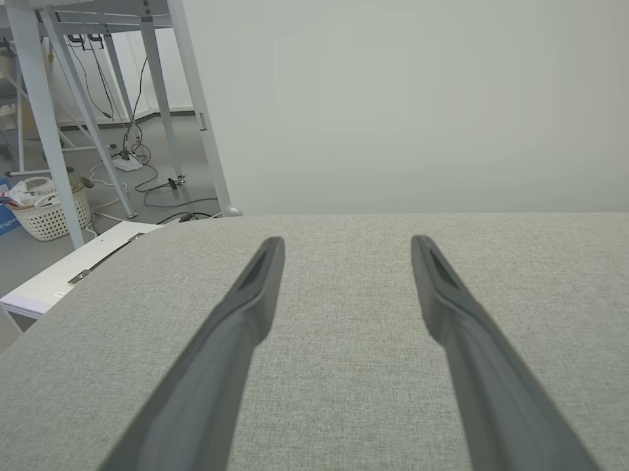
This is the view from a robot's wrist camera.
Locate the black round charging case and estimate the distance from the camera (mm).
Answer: can't see any black round charging case
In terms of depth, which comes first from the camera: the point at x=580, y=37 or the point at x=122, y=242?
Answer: the point at x=580, y=37
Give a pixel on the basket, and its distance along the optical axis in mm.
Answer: x=49, y=212, 1204 mm
